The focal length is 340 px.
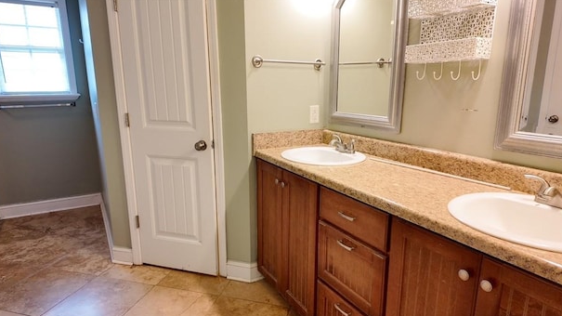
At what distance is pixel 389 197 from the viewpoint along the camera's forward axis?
1.22 metres

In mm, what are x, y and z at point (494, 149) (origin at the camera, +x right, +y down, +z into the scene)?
(871, -36, 1407)

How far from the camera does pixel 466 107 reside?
4.93ft

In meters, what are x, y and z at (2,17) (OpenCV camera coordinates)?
(-2.52, -1.27, 3.09)

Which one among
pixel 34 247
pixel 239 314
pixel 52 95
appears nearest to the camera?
pixel 239 314

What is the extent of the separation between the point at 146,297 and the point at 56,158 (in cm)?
216

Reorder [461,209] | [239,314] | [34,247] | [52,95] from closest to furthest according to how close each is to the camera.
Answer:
[461,209], [239,314], [34,247], [52,95]

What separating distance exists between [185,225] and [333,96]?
130 cm

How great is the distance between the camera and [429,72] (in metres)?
1.64

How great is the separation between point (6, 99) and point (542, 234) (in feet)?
13.1

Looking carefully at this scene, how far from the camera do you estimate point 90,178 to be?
3658 mm

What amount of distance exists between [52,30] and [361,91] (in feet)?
10.1

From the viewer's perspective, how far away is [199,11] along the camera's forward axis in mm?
1970

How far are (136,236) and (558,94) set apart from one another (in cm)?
247

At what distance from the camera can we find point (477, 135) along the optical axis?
147 cm

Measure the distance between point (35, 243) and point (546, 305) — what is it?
3.38 metres

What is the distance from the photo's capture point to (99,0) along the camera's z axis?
6.98ft

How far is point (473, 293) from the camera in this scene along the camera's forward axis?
0.96 m

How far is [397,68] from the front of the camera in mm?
1792

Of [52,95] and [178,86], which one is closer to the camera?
[178,86]

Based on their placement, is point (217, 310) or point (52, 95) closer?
point (217, 310)

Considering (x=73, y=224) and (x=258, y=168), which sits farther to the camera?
(x=73, y=224)

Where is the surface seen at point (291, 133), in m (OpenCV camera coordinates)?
(0.07, -0.16, 2.19)
